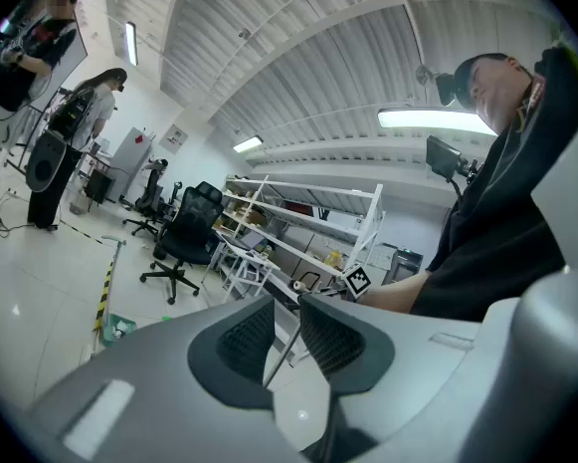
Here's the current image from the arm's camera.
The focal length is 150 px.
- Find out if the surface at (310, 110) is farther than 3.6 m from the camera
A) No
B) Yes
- A
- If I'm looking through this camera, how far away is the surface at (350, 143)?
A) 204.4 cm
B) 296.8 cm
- A
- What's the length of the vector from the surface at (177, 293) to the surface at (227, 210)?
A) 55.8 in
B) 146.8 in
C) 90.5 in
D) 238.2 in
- C
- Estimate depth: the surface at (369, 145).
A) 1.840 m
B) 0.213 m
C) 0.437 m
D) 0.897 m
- A
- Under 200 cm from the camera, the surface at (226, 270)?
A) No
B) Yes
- A
